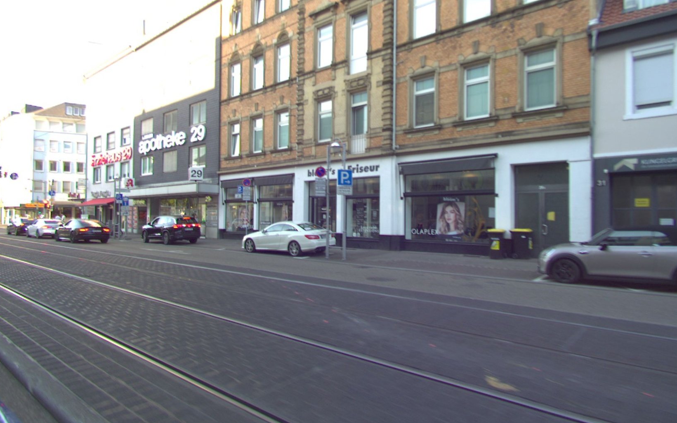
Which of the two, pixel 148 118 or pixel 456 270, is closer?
pixel 456 270

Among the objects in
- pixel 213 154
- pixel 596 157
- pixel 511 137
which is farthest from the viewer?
pixel 213 154

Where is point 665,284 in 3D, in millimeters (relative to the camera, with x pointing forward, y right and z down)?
(9239, 7122, 1540)

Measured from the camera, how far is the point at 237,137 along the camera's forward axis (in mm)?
26607

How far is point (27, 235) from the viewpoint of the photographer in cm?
2944

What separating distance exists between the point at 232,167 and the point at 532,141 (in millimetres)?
18051

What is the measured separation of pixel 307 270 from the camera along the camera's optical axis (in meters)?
12.7

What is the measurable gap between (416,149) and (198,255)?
34.2 feet

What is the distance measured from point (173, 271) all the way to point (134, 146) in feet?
94.5

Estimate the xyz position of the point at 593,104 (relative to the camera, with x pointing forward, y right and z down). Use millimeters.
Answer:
(13778, 8360, -3429)

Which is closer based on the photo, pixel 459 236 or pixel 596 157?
pixel 596 157

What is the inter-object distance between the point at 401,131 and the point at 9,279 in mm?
14622

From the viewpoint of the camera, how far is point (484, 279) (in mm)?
11456

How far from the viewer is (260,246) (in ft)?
58.8

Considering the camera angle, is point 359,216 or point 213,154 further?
point 213,154

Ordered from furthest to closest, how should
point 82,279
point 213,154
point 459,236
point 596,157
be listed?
1. point 213,154
2. point 459,236
3. point 596,157
4. point 82,279

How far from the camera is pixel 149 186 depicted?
33500 millimetres

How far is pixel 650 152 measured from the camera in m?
12.7

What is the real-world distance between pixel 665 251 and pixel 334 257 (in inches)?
420

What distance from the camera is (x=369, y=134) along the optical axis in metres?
19.1

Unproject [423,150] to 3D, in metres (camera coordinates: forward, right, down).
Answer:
(17.37, 3.56, -2.46)

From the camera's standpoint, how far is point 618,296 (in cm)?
902

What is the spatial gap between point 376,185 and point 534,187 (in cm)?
735
